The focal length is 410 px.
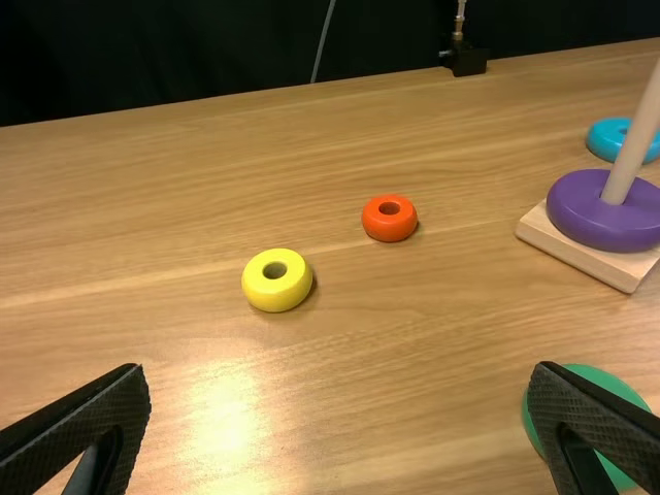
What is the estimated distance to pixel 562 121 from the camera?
1.452 ft

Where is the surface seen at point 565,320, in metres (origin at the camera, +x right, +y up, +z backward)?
(0.146, -0.047, -0.251)

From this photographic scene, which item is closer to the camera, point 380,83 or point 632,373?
point 632,373

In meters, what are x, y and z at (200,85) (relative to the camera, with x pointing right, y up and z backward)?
(-0.236, 0.285, -0.712)

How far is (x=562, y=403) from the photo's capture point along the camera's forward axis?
0.229 feet

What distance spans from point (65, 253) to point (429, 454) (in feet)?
1.06

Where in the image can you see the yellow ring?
(258,294)

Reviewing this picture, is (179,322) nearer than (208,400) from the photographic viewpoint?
No

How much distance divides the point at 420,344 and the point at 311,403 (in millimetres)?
74

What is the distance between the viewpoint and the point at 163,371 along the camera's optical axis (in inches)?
9.70

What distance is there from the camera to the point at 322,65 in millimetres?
709

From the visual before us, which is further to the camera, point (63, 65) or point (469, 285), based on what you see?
point (63, 65)

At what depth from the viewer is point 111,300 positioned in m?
0.29

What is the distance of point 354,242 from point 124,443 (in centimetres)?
25.7

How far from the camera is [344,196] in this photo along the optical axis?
0.37 metres

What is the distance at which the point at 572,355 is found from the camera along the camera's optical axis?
0.763ft

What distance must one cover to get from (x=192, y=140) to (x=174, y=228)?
166 millimetres

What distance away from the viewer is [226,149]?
0.45 m
